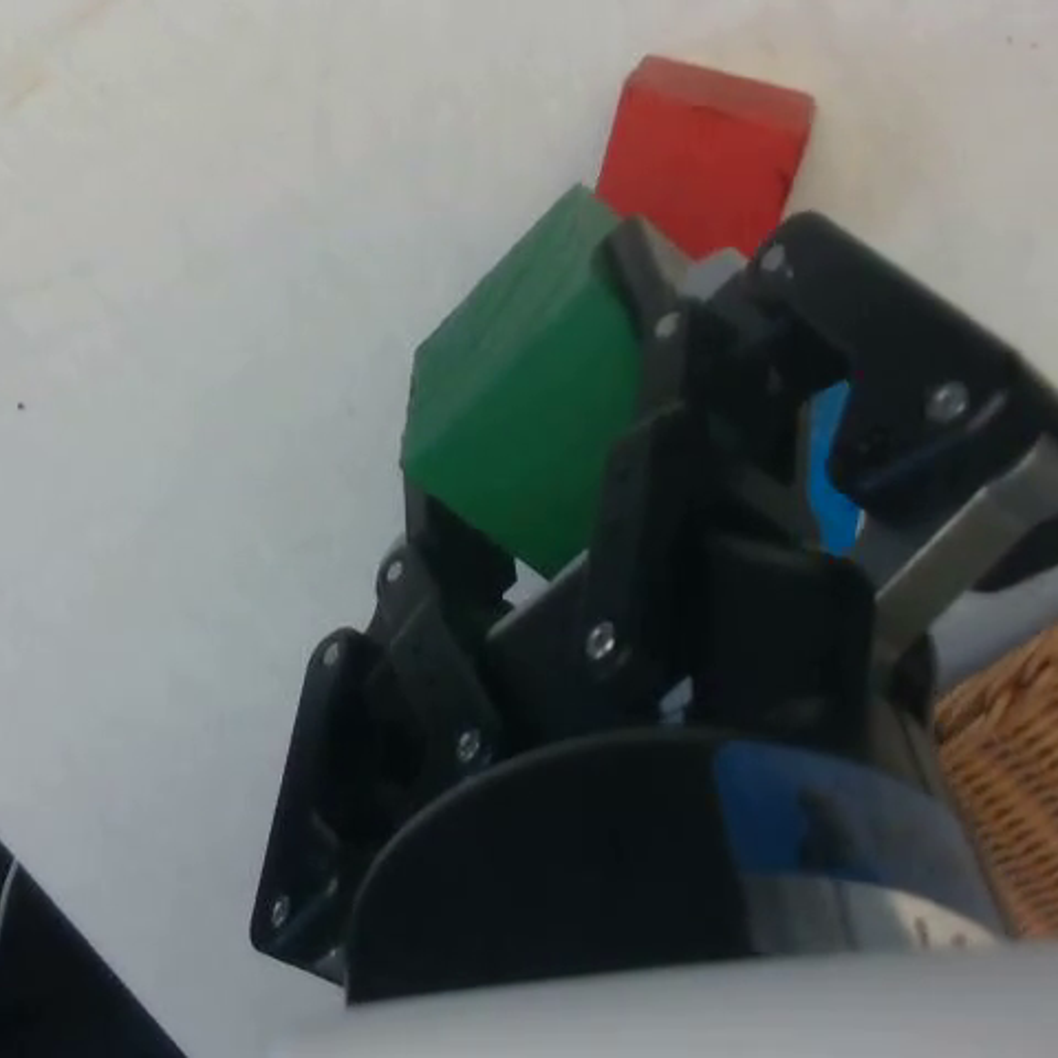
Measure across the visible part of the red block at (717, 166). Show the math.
True size ~ 4.7 cm
Edges: (612, 138), (791, 186)
Size in pixels = sqrt((791 - 612)**2 + (186 - 138)**2) = 185 px
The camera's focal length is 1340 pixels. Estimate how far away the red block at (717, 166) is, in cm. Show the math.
Distance from the camera = focal length * true size / size in pixels = 1340 * 4.7 / 185 = 34.0 cm
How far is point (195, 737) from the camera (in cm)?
55.5
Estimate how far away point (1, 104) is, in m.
0.449
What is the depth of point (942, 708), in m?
0.386
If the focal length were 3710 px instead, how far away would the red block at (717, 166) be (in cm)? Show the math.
Distance from the camera = focal length * true size / size in pixels = 3710 * 4.7 / 185 = 94.3 cm
